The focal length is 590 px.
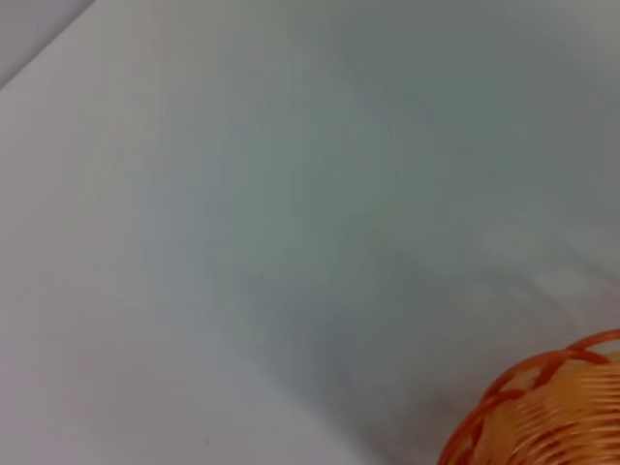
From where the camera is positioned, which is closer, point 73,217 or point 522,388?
point 522,388

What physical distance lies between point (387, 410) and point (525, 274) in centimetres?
7.4

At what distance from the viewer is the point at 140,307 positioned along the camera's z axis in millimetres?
242

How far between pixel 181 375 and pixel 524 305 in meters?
0.135

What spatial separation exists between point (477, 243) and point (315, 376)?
0.270 ft

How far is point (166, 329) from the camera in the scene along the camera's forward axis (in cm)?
23.8

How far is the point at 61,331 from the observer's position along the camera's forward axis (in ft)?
0.800

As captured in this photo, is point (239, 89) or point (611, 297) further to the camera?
point (239, 89)

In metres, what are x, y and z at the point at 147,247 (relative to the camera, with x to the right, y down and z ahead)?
(-0.066, 0.005, 0.250)

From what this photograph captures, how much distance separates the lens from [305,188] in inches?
9.83

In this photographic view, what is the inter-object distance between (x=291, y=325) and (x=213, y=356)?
0.033 m

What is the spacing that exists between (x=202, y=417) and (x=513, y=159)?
16.1cm

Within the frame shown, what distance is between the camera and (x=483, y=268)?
23.1 cm

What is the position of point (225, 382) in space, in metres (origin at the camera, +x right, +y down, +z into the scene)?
(-0.030, 0.057, 0.229)

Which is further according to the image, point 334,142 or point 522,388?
point 334,142

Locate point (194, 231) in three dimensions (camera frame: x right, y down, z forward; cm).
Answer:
(-4.6, -0.2, 25.0)

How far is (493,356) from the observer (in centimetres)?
22.1

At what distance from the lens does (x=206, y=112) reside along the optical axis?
26.6cm

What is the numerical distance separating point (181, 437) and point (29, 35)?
0.193 metres

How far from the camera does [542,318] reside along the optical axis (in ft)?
0.732

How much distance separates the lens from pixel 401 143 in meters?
0.250
